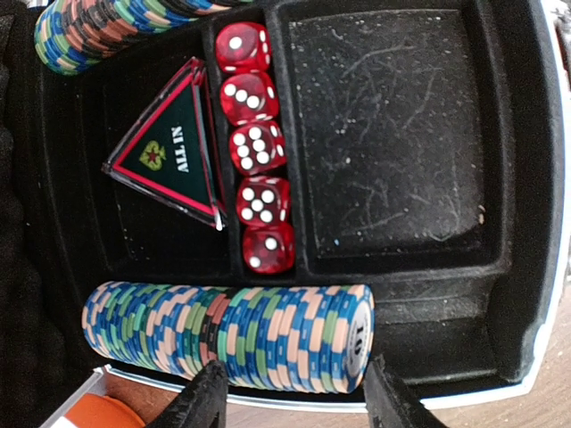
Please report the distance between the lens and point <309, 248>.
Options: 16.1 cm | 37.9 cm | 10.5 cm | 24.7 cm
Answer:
10.5 cm
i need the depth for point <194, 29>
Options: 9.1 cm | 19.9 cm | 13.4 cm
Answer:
9.1 cm
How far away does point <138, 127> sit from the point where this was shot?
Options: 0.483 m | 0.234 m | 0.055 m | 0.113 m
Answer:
0.113 m
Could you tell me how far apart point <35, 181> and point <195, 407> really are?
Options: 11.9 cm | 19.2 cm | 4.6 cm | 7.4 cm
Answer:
11.9 cm
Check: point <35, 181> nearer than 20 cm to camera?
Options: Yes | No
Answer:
Yes
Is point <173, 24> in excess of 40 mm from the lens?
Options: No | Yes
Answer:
Yes
